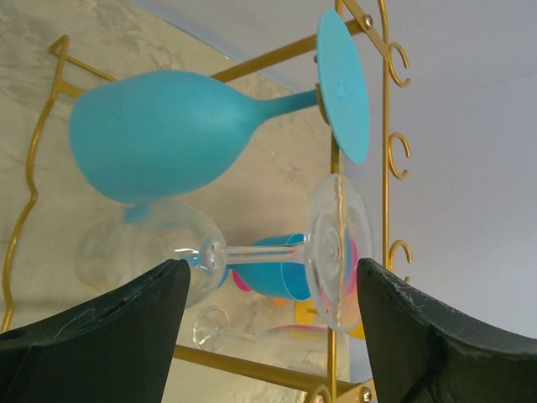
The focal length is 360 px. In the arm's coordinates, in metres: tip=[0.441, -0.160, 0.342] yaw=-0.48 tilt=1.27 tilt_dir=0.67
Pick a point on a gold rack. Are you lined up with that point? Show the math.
Gold rack: at (310, 384)
Where the gripper would land, going straight down: (4, 275)
Offset right in the image ≈ 0.074 m
Offset up in the image ≈ -0.064 m
Image right, in the arm's axes = (cos(yaw), sin(yaw)) = (cos(-0.48), sin(-0.48)) = (0.887, -0.462)
Image up, in the arm's axes = (-sin(yaw), cos(yaw)) = (0.462, 0.887)
Move = offset right × image right + offset up × image up = 0.074 × (0.887, -0.462) + (-0.064) × (0.462, 0.887) = (0.036, -0.091) m
New position = tip + move = (0.441, -0.160) + (0.036, -0.091) = (0.477, -0.251) m
Distance to move = √(0.036² + (-0.091)²) = 0.098 m
Lined up (within 0.02 m)? 0.098 ≥ 0.02, so no
